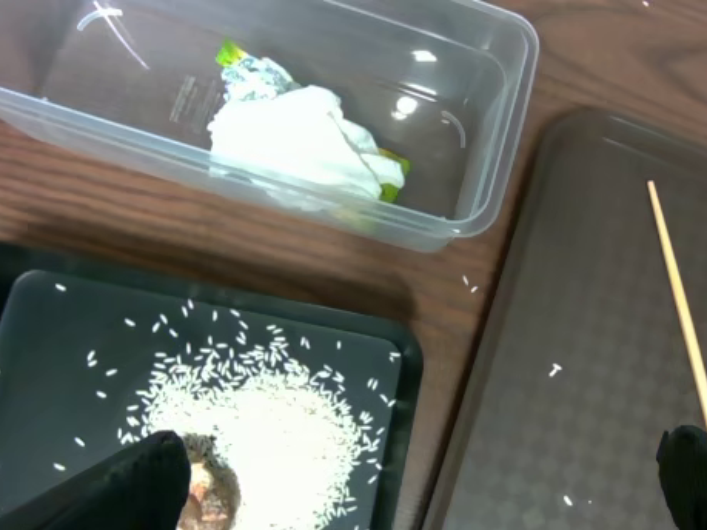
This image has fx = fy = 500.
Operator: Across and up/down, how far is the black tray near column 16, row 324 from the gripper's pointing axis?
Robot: left by 25.4 centimetres and down by 8.9 centimetres
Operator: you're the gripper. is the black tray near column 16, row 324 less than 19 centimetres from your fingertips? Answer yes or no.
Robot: no
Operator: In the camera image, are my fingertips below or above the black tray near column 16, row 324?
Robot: below
